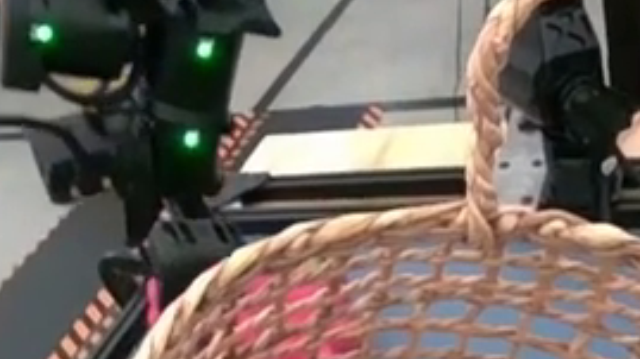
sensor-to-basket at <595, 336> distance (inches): 14
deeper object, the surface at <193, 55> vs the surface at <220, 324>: surface at <193, 55>
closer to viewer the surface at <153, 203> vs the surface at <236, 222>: surface at <153, 203>
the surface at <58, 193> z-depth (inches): 18
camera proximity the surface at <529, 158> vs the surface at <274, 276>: surface at <274, 276>
